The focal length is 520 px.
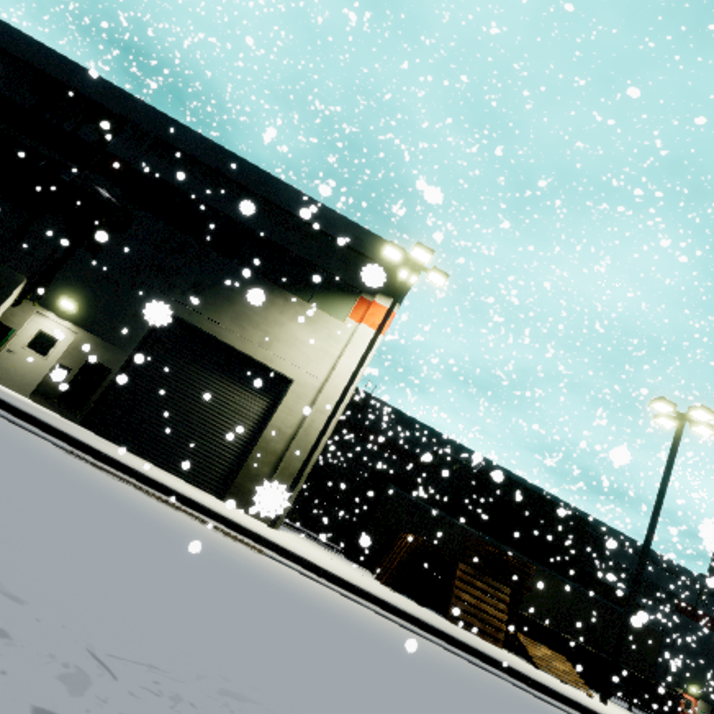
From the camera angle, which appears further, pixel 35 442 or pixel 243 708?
pixel 35 442

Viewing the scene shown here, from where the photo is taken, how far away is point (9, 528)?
3812 mm

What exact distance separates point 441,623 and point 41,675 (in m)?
12.8

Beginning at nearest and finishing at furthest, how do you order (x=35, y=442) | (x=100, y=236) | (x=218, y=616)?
(x=218, y=616) → (x=100, y=236) → (x=35, y=442)

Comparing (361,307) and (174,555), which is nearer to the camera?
(174,555)

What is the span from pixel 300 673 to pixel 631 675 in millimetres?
23370

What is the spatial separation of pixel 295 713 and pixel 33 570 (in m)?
1.72

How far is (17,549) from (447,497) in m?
27.8

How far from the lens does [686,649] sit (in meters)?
39.8

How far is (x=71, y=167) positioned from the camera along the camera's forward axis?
1795 centimetres

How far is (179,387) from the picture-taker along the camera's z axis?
18122mm

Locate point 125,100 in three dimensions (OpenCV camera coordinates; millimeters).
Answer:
(-8509, -9547, 19921)

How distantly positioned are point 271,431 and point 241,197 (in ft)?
29.0

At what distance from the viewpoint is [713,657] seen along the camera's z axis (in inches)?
1572

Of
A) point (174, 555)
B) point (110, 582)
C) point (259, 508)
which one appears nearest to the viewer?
point (259, 508)

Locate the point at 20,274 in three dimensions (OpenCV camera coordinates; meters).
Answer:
(-10.79, -2.72, 17.82)

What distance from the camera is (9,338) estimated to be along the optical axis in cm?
1748

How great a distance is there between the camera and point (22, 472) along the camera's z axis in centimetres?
612

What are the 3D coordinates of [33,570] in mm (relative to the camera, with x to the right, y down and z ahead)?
(-1858, 1232, 3241)

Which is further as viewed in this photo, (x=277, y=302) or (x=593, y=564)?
(x=593, y=564)

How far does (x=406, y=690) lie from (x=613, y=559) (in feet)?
141

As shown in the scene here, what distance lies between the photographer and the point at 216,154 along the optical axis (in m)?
19.9

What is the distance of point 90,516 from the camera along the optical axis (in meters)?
5.61
